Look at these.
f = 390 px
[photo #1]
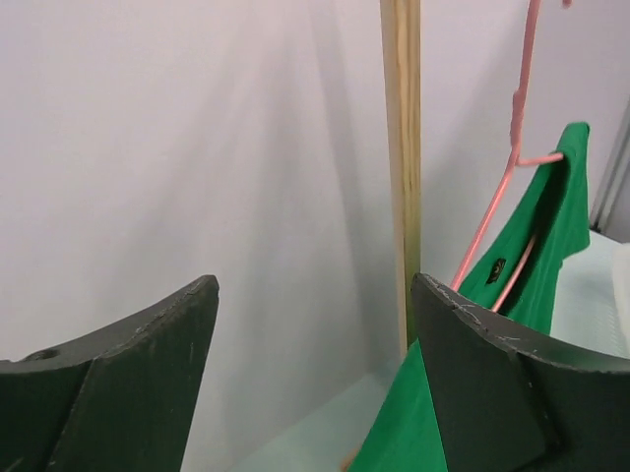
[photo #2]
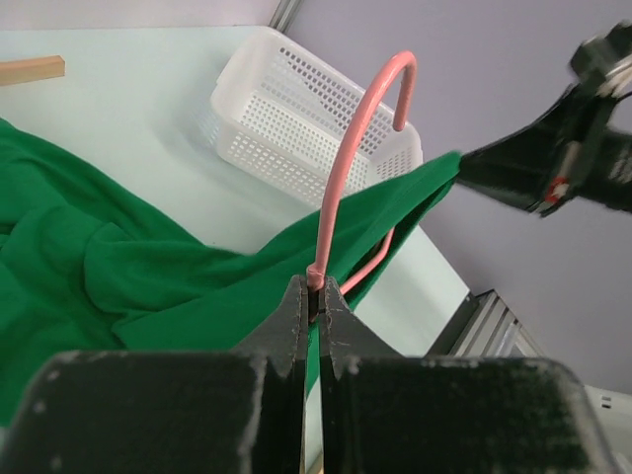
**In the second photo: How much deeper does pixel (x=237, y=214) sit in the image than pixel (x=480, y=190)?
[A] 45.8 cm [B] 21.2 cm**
B

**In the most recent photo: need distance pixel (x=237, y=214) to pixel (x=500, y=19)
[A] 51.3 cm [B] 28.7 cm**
A

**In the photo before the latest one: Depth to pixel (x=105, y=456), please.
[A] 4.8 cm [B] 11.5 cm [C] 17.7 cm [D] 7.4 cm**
D

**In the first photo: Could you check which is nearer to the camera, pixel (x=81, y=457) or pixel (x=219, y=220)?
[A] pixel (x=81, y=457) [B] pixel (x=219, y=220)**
A

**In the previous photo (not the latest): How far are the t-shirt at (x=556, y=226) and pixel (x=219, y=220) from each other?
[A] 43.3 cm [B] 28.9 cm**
B

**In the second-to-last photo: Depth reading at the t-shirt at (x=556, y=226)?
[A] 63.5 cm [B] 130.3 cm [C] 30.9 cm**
C

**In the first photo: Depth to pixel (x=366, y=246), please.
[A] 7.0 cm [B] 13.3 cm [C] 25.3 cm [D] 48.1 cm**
D

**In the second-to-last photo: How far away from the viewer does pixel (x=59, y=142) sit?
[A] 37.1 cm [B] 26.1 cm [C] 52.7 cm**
B

